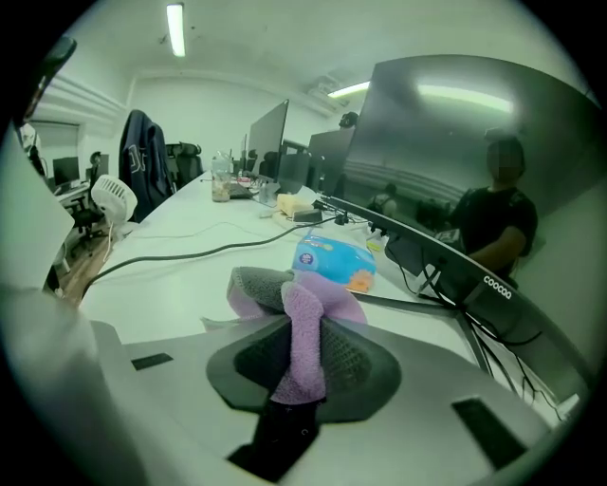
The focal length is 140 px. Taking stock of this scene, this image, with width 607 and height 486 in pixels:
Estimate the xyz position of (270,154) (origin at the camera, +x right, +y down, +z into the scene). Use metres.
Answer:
(-0.185, -0.453, 0.633)

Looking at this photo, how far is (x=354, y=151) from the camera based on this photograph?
0.839 feet

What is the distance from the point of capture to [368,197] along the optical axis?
0.237 meters

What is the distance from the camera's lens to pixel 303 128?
381.6 centimetres

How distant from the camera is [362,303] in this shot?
0.215 meters

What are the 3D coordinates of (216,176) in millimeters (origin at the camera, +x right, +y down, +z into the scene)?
(-382, -292, 511)

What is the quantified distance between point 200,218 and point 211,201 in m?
0.231

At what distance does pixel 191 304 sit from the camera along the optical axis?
5.84 inches

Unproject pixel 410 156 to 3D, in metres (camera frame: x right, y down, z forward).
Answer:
(0.158, -0.139, 0.174)

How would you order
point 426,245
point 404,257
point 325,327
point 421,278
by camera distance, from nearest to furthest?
point 325,327, point 426,245, point 421,278, point 404,257

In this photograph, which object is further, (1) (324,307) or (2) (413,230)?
(2) (413,230)

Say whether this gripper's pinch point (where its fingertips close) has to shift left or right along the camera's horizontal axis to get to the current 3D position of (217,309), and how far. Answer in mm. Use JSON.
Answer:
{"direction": "left", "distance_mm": 106}

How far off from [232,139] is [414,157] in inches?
171.49

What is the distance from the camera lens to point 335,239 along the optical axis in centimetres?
26.9

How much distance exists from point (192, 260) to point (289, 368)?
0.241m

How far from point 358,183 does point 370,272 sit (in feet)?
0.538

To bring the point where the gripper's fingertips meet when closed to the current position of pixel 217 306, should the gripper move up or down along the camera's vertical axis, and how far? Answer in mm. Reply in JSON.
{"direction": "down", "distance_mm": 24}

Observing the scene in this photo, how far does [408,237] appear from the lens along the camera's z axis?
0.185 meters

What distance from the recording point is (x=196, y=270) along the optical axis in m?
0.202

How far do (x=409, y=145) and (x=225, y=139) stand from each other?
14.295 feet

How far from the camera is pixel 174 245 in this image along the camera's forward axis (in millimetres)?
242

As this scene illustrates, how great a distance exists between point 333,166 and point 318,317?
0.926 meters

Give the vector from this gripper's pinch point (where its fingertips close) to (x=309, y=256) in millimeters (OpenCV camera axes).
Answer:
(10, -34, 134)

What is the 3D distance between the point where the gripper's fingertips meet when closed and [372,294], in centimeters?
18.4

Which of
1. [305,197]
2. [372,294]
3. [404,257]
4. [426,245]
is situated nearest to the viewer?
[426,245]

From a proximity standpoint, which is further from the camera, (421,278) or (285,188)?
(285,188)

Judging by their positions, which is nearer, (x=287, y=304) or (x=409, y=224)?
(x=287, y=304)
